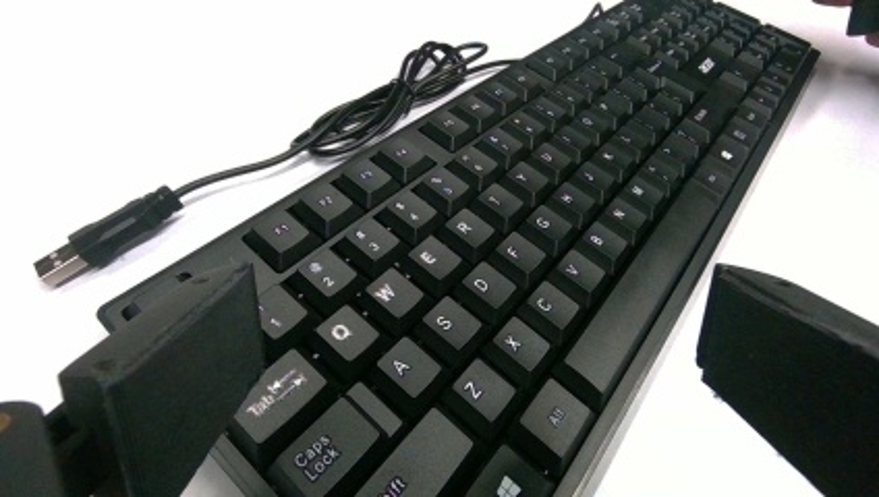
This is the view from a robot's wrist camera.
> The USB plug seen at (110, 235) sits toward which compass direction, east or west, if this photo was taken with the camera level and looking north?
West
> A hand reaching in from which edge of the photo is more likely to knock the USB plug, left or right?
Left
